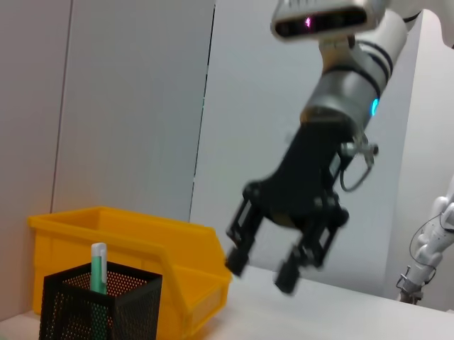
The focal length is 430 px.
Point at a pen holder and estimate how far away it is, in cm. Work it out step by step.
Location: (76, 313)
Edge pixels: (42, 301), (159, 301)
Size in pixels = 159 - 42 = 117 px
Real size ≈ 9.4 cm
Distance = focal length · real size / size in pixels = 430 · 9.4 / 117 = 34.5 cm
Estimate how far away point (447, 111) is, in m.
2.32
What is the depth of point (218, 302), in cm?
54.0
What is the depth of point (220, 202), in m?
0.90
